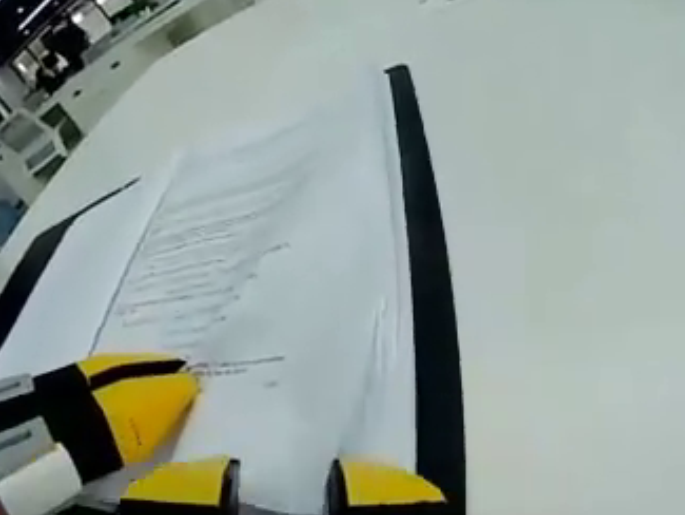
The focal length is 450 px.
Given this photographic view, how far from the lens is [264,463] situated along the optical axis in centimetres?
13.7

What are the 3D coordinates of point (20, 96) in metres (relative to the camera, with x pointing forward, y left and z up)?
(4.105, 3.818, 2.035)

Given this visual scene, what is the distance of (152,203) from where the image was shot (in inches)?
13.05

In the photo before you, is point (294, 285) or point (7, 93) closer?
point (294, 285)

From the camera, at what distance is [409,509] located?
8.5cm

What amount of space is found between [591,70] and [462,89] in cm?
8.7

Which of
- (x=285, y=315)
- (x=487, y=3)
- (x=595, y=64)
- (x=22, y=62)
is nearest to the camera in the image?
(x=285, y=315)

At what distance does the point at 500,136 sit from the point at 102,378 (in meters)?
0.226

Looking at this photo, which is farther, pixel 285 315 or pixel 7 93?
pixel 7 93

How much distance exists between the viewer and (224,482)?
88mm

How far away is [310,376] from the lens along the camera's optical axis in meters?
0.157

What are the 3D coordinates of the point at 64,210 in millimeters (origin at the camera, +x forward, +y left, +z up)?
(491, 355, 64)

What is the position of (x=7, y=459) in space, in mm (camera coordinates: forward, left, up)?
(103, 106, -66)

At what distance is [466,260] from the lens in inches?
7.00

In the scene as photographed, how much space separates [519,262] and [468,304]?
0.027 m

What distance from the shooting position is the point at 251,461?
139 millimetres

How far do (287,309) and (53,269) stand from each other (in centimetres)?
31.3

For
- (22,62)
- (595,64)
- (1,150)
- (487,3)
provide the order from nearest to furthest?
(595,64) → (487,3) → (1,150) → (22,62)

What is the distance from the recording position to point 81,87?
234.8 centimetres

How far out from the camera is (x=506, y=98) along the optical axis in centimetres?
24.1

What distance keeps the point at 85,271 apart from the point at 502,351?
0.315 metres

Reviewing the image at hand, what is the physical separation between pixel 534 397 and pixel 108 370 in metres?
0.165

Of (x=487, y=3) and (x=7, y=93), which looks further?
(x=7, y=93)
